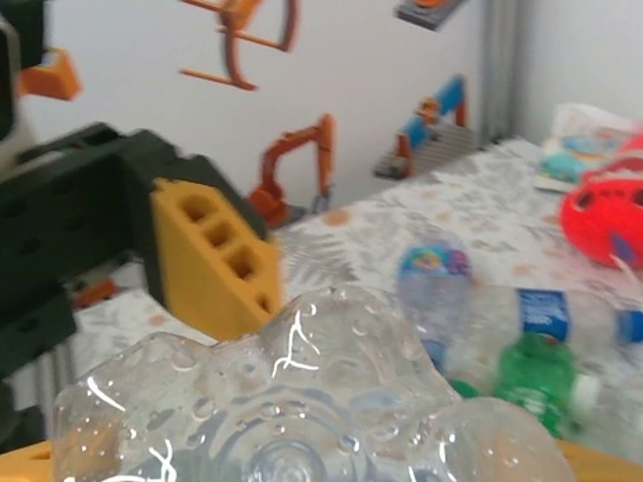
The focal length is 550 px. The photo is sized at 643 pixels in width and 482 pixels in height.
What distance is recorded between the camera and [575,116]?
706 mm

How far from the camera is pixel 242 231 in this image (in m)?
0.173

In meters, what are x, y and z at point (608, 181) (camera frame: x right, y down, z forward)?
(0.298, -0.061, 0.579)

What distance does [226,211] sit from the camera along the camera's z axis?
0.175 m

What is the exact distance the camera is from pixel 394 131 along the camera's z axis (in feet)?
2.818

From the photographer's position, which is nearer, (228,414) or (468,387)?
(228,414)

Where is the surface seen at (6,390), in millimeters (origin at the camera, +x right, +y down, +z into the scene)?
(-112, 53, 188)

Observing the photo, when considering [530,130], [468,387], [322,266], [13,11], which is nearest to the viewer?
[13,11]

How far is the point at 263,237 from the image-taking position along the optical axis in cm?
17.6

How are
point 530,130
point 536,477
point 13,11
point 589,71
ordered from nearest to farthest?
point 536,477, point 13,11, point 589,71, point 530,130

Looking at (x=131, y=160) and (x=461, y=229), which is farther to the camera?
(x=461, y=229)

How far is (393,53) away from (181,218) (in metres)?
0.687

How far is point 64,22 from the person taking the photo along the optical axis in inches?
23.18

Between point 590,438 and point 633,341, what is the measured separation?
0.107 metres

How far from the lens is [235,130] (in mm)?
741

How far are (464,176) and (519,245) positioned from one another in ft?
0.582

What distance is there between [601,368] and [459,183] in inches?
13.81

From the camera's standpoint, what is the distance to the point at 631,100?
0.738 m

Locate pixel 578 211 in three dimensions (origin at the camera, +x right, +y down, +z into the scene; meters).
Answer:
(0.270, -0.031, 0.588)

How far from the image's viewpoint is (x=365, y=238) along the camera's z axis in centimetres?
71.9

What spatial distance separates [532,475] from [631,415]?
0.444 m

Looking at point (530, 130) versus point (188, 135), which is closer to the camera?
point (188, 135)

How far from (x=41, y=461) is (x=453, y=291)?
0.519 meters
